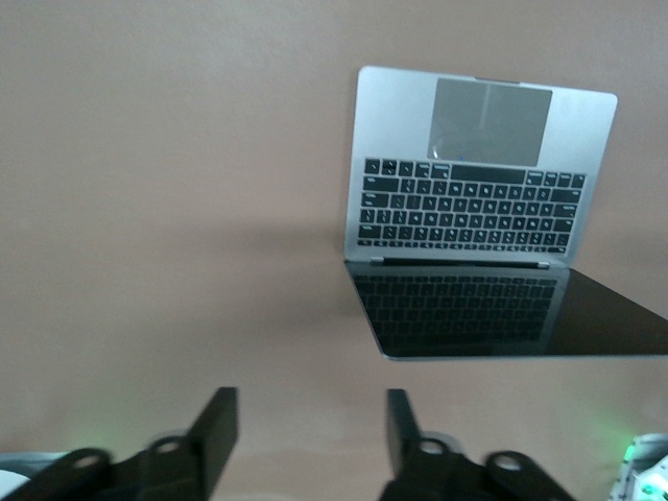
Prompt: What's the lateral misalignment of the laptop at (474, 171) relative to the jaws? Roughly is fine.
Response: right: 17 centimetres

Prompt: Along the gripper's forward direction, how far do the fingertips have left to the laptop at (474, 171)? Roughly is fine.
Response: approximately 31 centimetres

Prompt: To point directly at the laptop at (474, 171), which way does the arm need to shift in the wrist camera view, upward or downward?
Response: up

